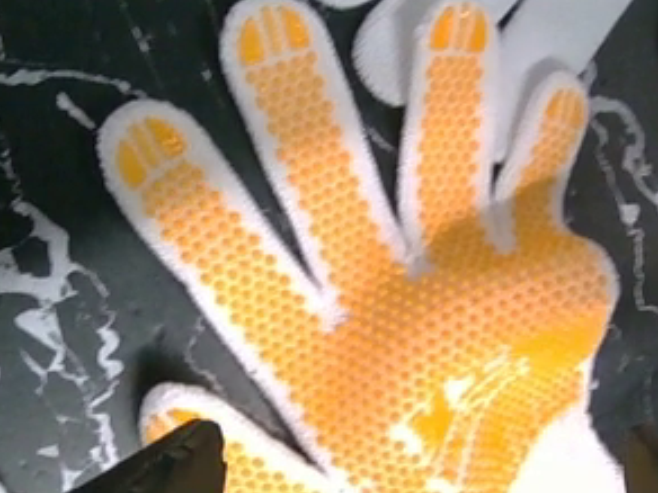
> what's the real distance the point at <86, 473> to the point at <465, 248>
121 mm.
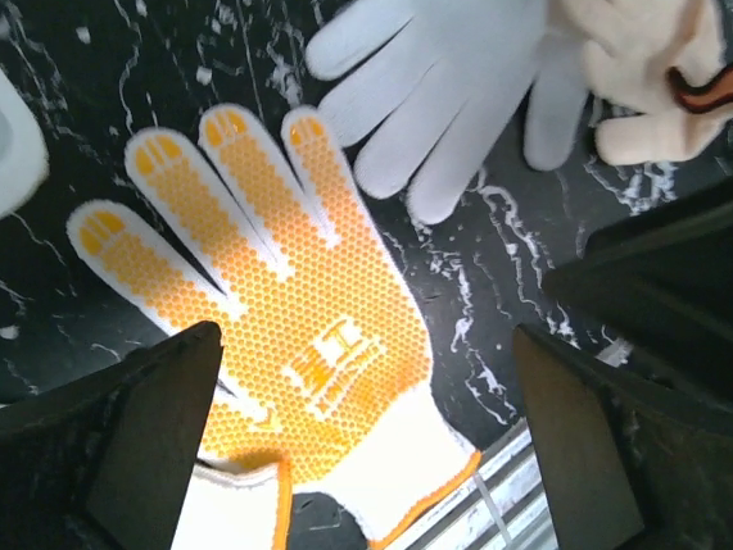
> what's the real distance the point at <461, 385> to the point at <524, 495>
95 mm.
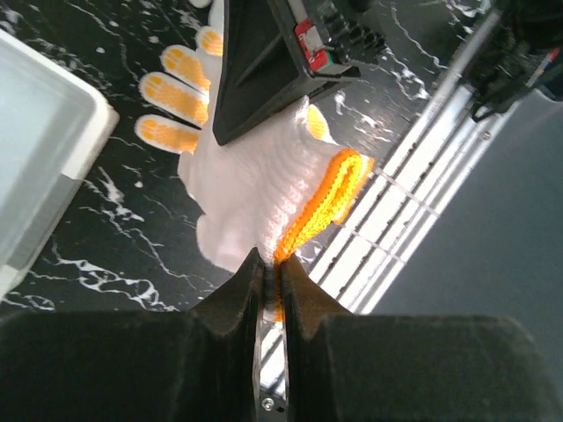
> what's the real distance the point at <142, 369> to the point at <377, 204>
377 mm.
